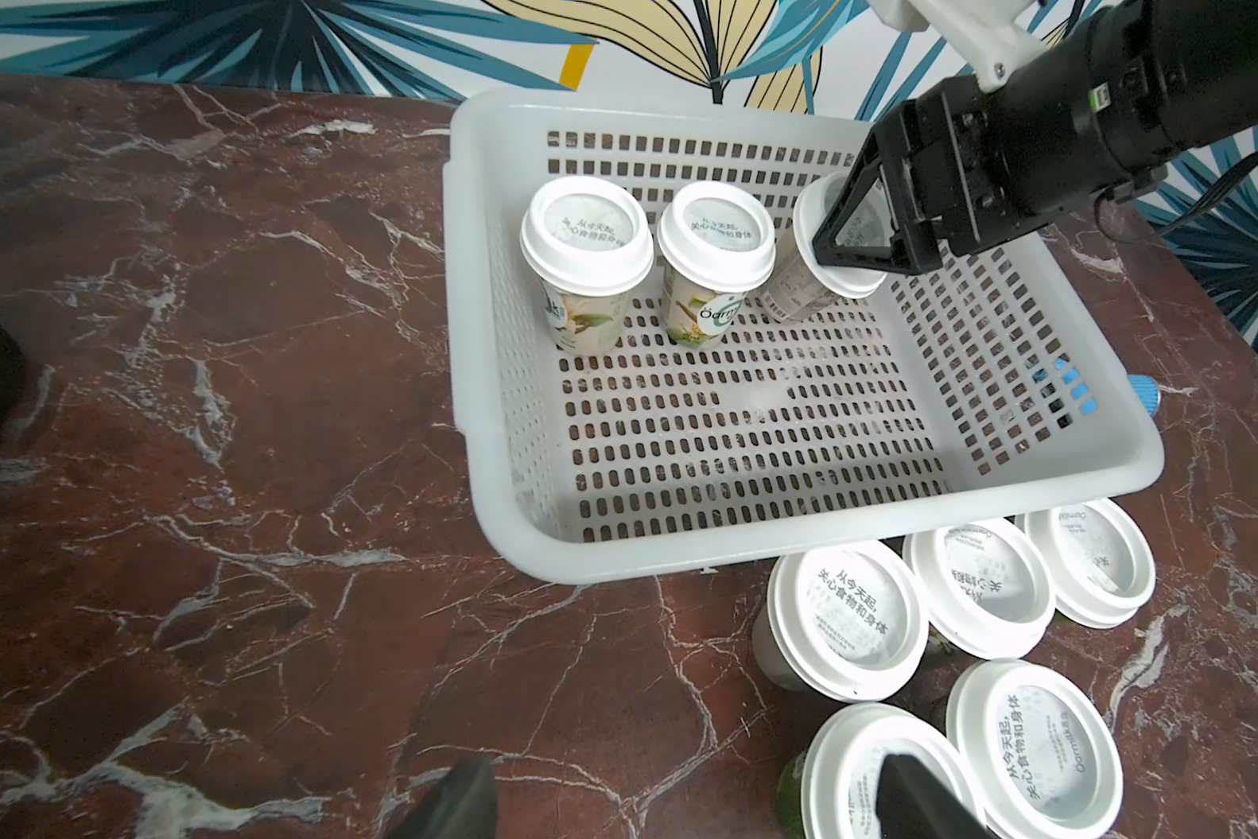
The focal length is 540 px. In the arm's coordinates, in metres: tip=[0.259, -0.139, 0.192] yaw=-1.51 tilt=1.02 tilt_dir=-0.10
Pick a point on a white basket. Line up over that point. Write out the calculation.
White basket: pixel (943, 405)
Where the gripper would land: (585, 796)
Gap right in the image ≈ 0.236 m
Gap up in the image ≈ 0.232 m
Image right, in the arm's axes = (cos(yaw), sin(yaw)) = (cos(-1.51), sin(-1.51)) = (0.061, -0.998)
Image up, in the arm's axes = (-sin(yaw), cos(yaw)) = (0.998, 0.061)
Move = gap right * image right + gap up * image up = 0.236 * (0.061, -0.998) + 0.232 * (0.998, 0.061) = (0.246, -0.221) m
Target = tip + move = (0.259, -0.139) + (0.246, -0.221) = (0.505, -0.360) m
Length of the move = sqrt(0.246^2 + (-0.221)^2) = 0.331 m
Already lined up (within 0.02 m)? 0.331 >= 0.02, so no
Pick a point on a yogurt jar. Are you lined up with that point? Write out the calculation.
Yogurt jar: pixel (588, 243)
Where the gripper would land: (585, 796)
Gap right in the image ≈ -0.029 m
Gap up in the image ≈ 0.252 m
Image right, in the arm's axes = (cos(yaw), sin(yaw)) = (cos(-1.51), sin(-1.51)) = (0.061, -0.998)
Image up, in the arm's axes = (-sin(yaw), cos(yaw)) = (0.998, 0.061)
Move = gap right * image right + gap up * image up = -0.029 * (0.061, -0.998) + 0.252 * (0.998, 0.061) = (0.250, 0.044) m
Target = tip + move = (0.259, -0.139) + (0.250, 0.044) = (0.509, -0.095) m
Length of the move = sqrt(0.250^2 + 0.044^2) = 0.254 m
Lined up (within 0.02 m)? 0.254 >= 0.02, so no
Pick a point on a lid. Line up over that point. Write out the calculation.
Lid: pixel (715, 223)
Where the gripper would land: (585, 796)
Gap right in the image ≈ 0.044 m
Gap up in the image ≈ 0.282 m
Image right, in the arm's axes = (cos(yaw), sin(yaw)) = (cos(-1.51), sin(-1.51)) = (0.061, -0.998)
Image up, in the arm's axes = (-sin(yaw), cos(yaw)) = (0.998, 0.061)
Move = gap right * image right + gap up * image up = 0.044 * (0.061, -0.998) + 0.282 * (0.998, 0.061) = (0.284, -0.027) m
Target = tip + move = (0.259, -0.139) + (0.284, -0.027) = (0.543, -0.166) m
Length of the move = sqrt(0.284^2 + (-0.027)^2) = 0.285 m
Already lined up (within 0.02 m)? 0.285 >= 0.02, so no
